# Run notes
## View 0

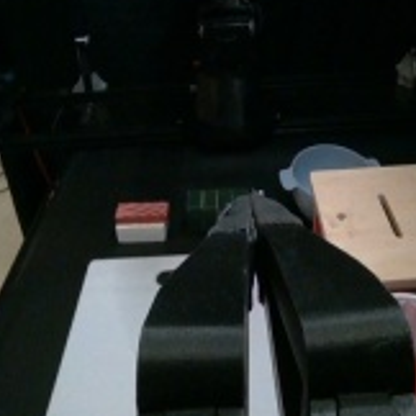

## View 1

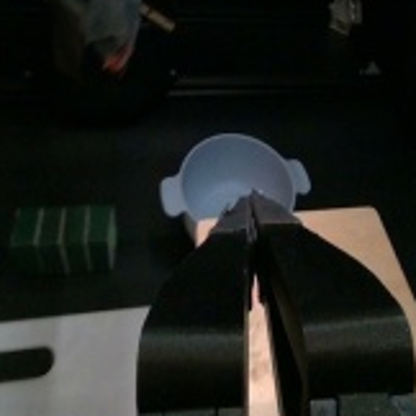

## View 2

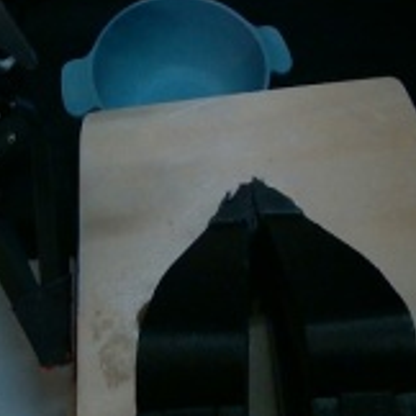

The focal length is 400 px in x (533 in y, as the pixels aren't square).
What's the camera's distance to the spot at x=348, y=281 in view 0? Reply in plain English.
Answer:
Looking through the camera, the spot at x=348, y=281 in view 0 is about 8.5 centimetres away.
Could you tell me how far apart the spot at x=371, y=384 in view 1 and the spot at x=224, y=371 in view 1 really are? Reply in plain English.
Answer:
In the real scene, the spot at x=371, y=384 in view 1 and the spot at x=224, y=371 in view 1 are separated by 2.6 centimetres, point to point.
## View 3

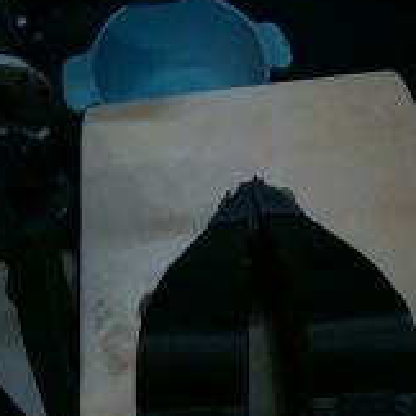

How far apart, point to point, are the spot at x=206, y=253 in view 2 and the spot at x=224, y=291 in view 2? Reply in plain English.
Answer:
The real-world distance between the spot at x=206, y=253 in view 2 and the spot at x=224, y=291 in view 2 is approximately 1.5 centimetres.
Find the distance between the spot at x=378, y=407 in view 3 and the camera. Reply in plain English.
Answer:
Looking through the camera, the spot at x=378, y=407 in view 3 is about 7.2 centimetres away.
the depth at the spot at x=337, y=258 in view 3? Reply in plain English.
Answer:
Looking through the camera, the spot at x=337, y=258 in view 3 is about 9.3 centimetres away.
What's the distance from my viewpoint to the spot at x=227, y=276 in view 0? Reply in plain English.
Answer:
The distance between the lens and the spot at x=227, y=276 in view 0 is 9.1 centimetres.
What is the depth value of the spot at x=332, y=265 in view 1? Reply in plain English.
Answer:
From the lens, the spot at x=332, y=265 in view 1 is about 9.1 centimetres away.
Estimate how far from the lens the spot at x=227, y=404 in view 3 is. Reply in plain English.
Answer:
Along the camera's viewing axis, the spot at x=227, y=404 in view 3 is 7.4 centimetres out.
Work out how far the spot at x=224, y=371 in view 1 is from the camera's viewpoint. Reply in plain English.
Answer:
Along the camera's viewing axis, the spot at x=224, y=371 in view 1 is 7.3 centimetres out.
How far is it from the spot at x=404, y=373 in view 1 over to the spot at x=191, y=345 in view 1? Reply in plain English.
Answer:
The distance of the spot at x=404, y=373 in view 1 from the spot at x=191, y=345 in view 1 is about 3.8 centimetres.
